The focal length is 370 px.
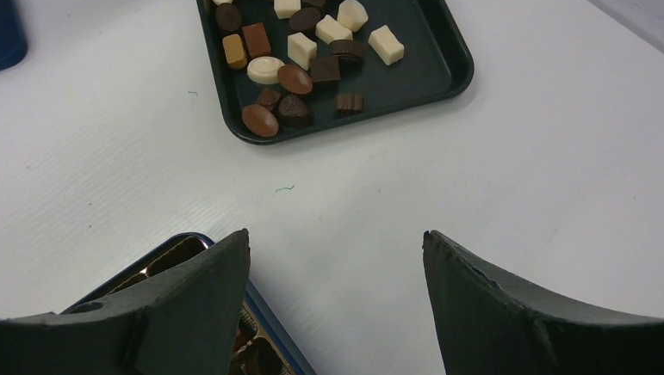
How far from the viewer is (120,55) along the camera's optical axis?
1.247ft

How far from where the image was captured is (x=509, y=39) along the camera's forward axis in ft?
1.285

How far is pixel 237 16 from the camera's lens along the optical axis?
37.6 centimetres

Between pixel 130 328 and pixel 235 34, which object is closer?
pixel 130 328

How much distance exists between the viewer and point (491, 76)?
0.376m

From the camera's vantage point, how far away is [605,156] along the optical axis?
1.139 feet

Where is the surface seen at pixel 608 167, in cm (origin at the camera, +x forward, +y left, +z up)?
(34.4, -26.1, 1.9)

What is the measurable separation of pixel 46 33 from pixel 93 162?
0.162m

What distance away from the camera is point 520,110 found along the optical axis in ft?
1.191

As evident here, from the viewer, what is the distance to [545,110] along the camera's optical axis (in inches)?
14.32

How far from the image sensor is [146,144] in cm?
34.8

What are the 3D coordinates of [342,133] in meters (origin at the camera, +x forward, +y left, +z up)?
(0.353, -0.010, 0.051)

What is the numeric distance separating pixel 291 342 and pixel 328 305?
42mm

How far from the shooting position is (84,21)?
393mm

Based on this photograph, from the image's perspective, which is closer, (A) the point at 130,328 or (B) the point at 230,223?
(A) the point at 130,328

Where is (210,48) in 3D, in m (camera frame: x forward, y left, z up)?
(0.355, 0.114, 0.131)

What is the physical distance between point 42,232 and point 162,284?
12.13 inches

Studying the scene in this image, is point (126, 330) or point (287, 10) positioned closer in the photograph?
point (126, 330)

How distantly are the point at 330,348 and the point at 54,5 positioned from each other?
44.6 cm

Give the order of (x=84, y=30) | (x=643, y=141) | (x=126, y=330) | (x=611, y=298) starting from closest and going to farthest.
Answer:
(x=126, y=330) < (x=611, y=298) < (x=643, y=141) < (x=84, y=30)

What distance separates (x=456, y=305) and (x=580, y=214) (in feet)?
0.962

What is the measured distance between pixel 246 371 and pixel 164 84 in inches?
10.90

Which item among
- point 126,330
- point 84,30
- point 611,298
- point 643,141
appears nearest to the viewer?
point 126,330
